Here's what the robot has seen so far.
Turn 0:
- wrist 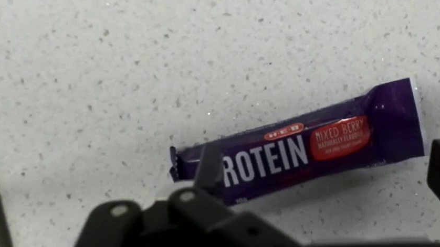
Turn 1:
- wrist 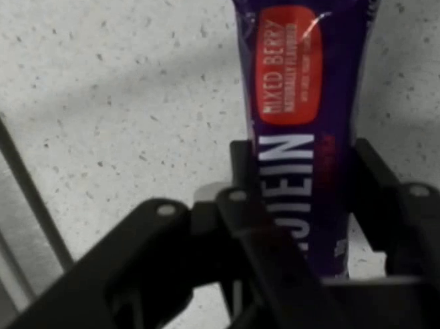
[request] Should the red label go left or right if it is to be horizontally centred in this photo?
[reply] left
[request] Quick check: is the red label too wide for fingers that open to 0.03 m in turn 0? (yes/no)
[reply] no
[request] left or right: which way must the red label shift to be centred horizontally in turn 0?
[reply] left
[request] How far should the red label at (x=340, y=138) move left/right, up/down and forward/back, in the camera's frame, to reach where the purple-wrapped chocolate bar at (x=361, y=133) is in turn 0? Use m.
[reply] right 0.012 m, up 0.003 m, forward 0.002 m
